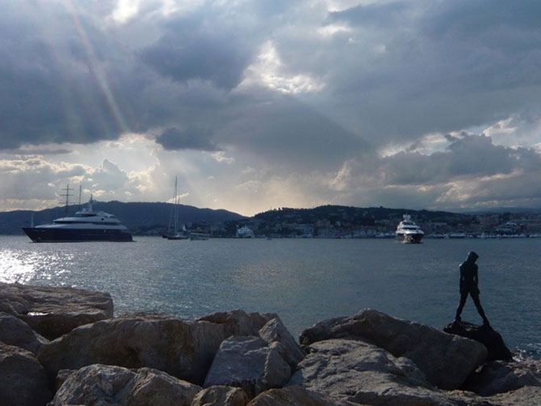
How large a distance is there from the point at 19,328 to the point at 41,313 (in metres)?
1.88

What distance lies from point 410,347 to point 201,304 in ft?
53.1

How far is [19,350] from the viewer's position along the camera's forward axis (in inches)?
302

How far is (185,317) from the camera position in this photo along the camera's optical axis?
20.6 m

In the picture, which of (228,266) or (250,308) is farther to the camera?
(228,266)

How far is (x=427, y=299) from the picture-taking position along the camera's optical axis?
89.0 feet

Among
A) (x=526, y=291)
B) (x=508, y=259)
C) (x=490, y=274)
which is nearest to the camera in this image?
(x=526, y=291)

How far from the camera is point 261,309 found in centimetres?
2353

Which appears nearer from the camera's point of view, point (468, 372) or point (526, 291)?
point (468, 372)

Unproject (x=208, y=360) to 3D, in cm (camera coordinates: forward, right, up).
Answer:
(776, -87, -221)

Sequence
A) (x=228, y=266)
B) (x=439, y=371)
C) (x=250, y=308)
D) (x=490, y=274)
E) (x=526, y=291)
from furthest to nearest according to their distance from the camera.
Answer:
1. (x=228, y=266)
2. (x=490, y=274)
3. (x=526, y=291)
4. (x=250, y=308)
5. (x=439, y=371)

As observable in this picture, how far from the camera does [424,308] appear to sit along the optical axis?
79.4ft

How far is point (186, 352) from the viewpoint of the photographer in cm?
762

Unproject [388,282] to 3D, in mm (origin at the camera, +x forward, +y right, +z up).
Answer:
(35553, 7467, -5083)

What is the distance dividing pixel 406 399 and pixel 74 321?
20.3ft

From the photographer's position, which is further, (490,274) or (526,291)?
(490,274)

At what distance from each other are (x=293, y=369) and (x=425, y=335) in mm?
3534

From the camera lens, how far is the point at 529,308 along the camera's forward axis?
23.5 m

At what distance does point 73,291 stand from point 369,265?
4128 centimetres

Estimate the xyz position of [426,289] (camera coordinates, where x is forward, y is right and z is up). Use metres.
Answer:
(31.47, 8.74, -4.86)

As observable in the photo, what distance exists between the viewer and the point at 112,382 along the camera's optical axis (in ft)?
18.5

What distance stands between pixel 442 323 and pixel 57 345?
15713 millimetres

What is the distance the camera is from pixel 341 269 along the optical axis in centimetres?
4721
